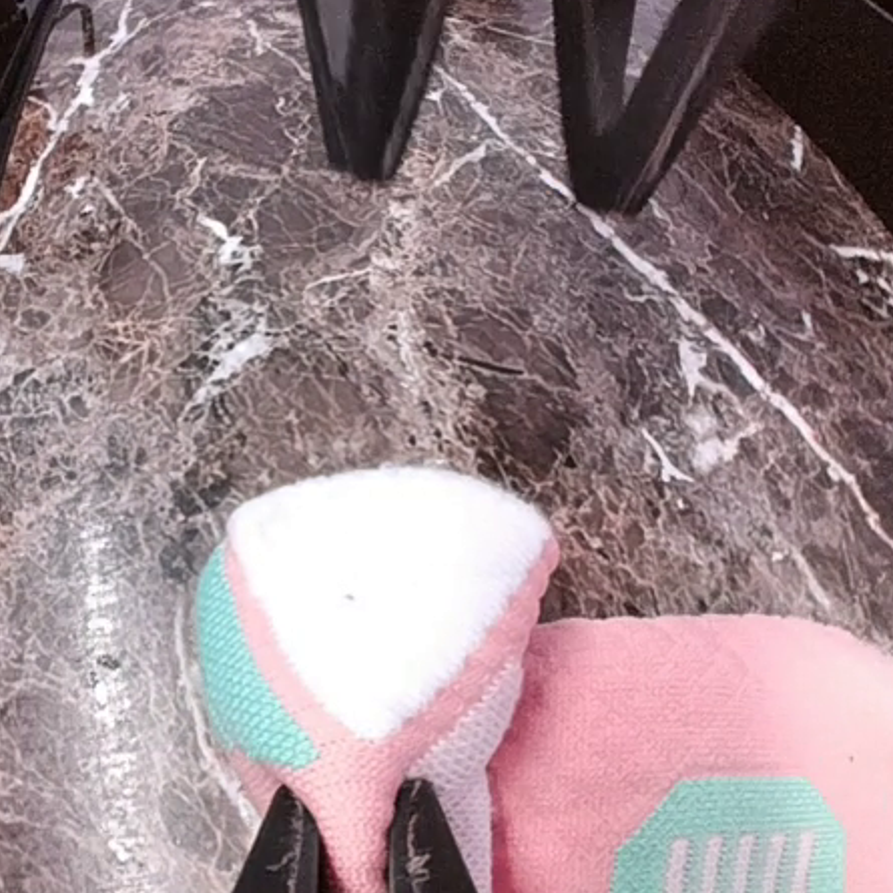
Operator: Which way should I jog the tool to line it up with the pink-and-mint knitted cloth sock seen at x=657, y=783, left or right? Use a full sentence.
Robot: From the hand's current position, the pink-and-mint knitted cloth sock seen at x=657, y=783 is to the right.
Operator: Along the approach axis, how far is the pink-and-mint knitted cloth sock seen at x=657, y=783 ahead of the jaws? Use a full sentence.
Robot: To be level with the pink-and-mint knitted cloth sock seen at x=657, y=783, the gripper must still advance 0.9 cm.
